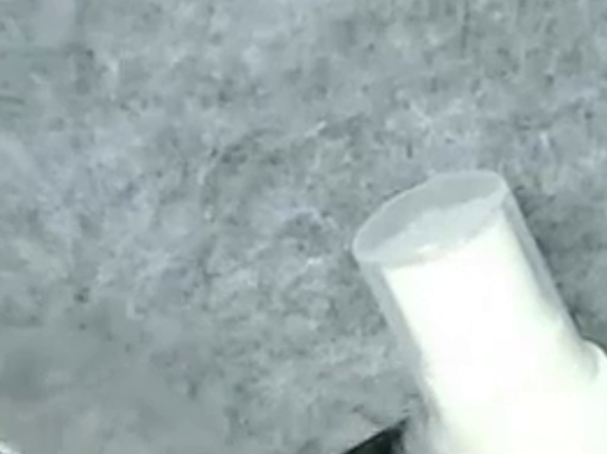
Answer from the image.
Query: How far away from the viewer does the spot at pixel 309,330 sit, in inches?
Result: ~5.0in
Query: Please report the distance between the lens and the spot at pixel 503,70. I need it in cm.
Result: ~10.9cm
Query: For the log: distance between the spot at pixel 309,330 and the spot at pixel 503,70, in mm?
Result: ~39mm
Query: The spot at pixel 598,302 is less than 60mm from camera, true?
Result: no
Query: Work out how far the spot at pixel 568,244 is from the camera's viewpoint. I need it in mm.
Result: ~116mm
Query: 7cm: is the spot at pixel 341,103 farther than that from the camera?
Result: yes
